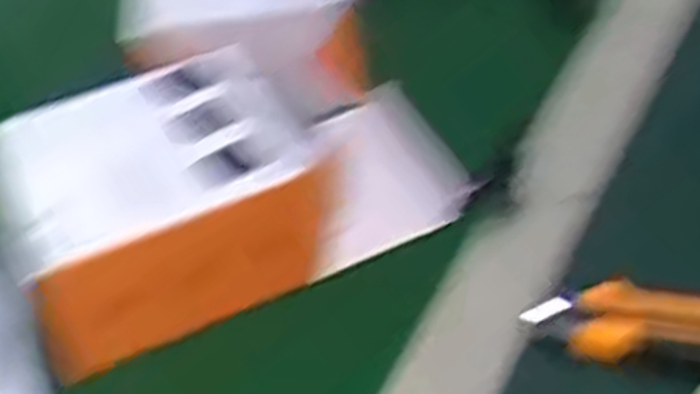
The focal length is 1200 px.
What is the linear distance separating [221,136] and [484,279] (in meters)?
0.124

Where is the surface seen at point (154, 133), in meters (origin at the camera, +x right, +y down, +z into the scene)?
(-0.081, -0.027, 0.503)

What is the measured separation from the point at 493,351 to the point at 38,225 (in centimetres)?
18.8

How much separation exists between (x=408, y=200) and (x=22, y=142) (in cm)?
16.7

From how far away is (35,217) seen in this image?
1.604 feet

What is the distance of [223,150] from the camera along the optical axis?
49.9 centimetres

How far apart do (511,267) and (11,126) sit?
21.4 cm

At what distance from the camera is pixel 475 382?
18.27 inches

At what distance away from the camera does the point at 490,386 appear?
465mm

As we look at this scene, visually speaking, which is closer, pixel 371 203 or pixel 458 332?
pixel 458 332

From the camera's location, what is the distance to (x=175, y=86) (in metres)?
0.524

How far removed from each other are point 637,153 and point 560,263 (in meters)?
0.065

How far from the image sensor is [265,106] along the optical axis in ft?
1.660

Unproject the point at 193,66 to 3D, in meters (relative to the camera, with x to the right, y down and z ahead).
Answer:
(-0.067, -0.056, 0.521)

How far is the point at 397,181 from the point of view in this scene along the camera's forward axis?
21.51 inches

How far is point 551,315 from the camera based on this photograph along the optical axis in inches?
19.03

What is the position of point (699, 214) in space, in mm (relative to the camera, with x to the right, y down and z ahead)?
(155, 8, 524)

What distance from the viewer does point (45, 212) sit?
1.605ft

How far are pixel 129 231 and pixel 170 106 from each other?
6.0 cm
